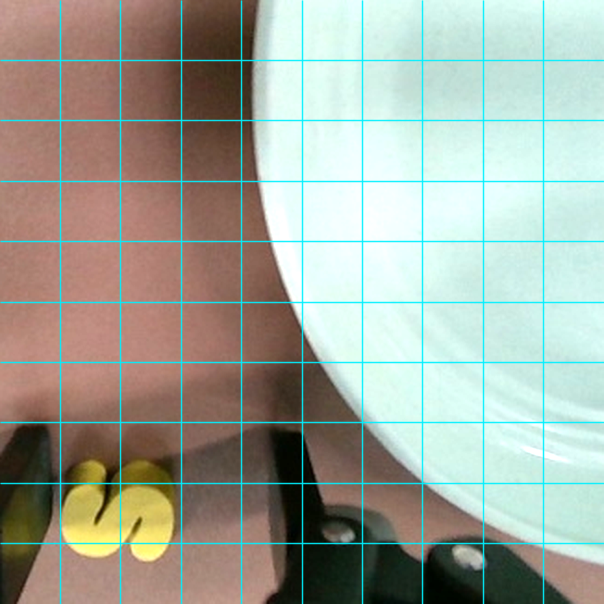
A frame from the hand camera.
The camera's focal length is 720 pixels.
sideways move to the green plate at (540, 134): Right by 7.4 centimetres
